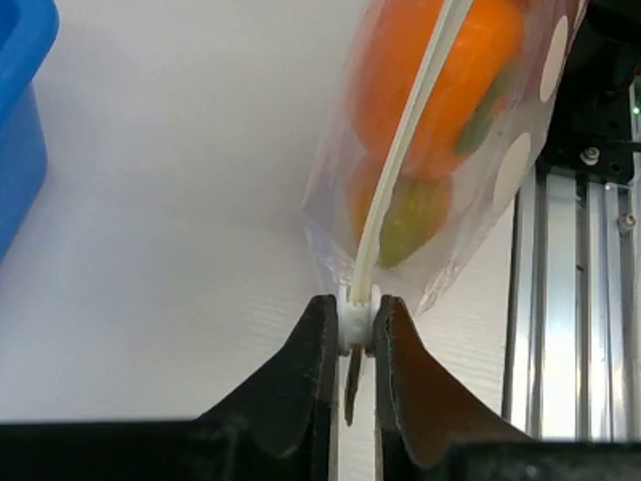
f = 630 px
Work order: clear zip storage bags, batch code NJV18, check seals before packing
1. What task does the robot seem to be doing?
It seems to be opening or closing a zip bag by its slider.
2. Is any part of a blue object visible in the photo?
Yes, there is.
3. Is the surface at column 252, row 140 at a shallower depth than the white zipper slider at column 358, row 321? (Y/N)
N
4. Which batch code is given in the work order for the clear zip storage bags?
The batch code is NJV18.
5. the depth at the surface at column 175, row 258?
It's about 15.1 inches away.
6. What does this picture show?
A dark two-fingered gripper holds a small white piece at the end of a pale strip on a clear bag with orange and green items inside, above a white surface.
